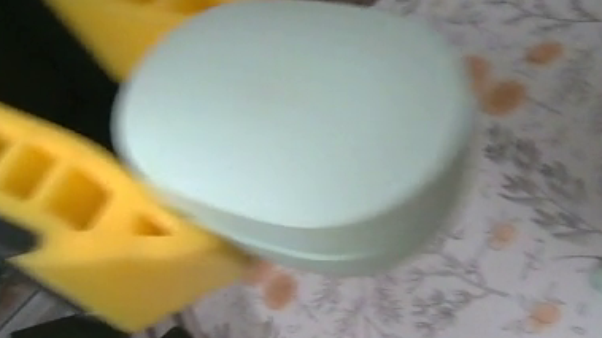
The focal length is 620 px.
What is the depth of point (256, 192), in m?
0.091
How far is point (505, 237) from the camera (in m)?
0.367
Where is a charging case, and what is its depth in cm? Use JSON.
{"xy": [302, 126], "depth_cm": 9.0}
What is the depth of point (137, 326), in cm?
12.8
